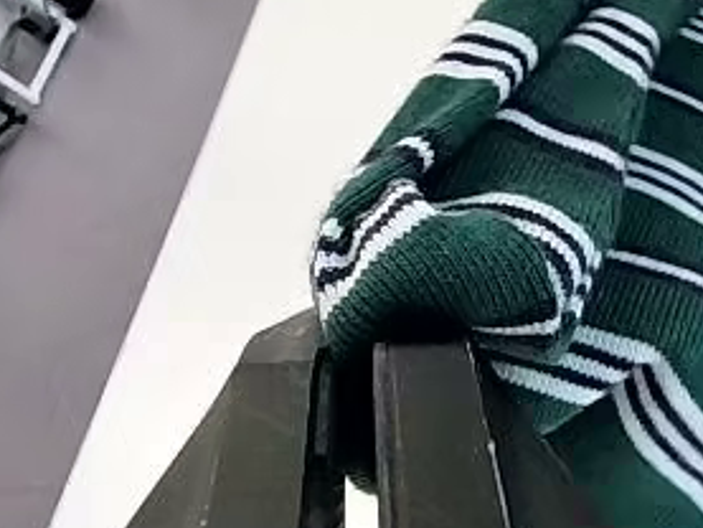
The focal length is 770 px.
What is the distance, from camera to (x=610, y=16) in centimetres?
11.7

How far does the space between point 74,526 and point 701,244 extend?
1.199ft

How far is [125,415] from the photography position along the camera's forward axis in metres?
0.409

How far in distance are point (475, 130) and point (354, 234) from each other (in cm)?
2.4

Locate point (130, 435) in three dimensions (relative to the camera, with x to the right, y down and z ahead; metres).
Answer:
(-0.116, 0.090, 0.396)

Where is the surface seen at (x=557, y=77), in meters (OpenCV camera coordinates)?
(0.028, -0.025, 0.107)

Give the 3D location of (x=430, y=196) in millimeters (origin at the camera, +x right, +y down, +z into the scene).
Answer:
(10, -8, 94)

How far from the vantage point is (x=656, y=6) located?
0.402 ft

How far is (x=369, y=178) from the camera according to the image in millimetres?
95

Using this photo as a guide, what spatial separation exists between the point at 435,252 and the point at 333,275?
0.012 m

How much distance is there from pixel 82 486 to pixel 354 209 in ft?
1.195

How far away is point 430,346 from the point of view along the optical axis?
7.7 cm

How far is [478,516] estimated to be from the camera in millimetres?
61

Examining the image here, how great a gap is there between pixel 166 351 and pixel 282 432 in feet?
1.174

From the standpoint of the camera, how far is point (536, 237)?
0.288 feet

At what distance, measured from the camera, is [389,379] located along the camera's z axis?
0.240 feet

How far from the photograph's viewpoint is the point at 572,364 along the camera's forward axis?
0.103 metres

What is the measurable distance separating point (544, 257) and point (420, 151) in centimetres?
2.0
